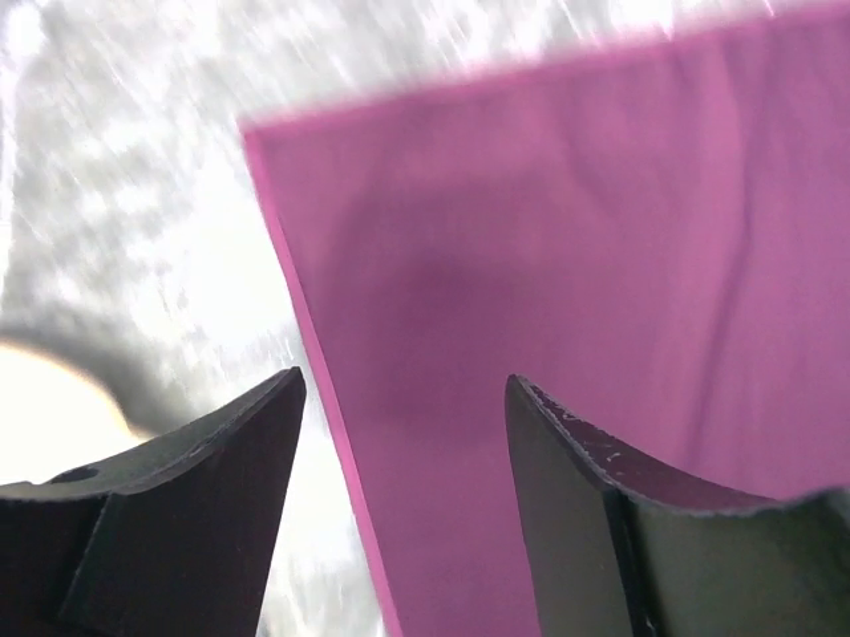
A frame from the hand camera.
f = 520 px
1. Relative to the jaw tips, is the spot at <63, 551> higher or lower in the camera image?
lower
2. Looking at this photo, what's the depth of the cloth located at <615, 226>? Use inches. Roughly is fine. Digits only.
11
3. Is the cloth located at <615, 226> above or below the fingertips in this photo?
above
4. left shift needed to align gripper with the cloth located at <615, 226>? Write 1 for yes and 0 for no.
0
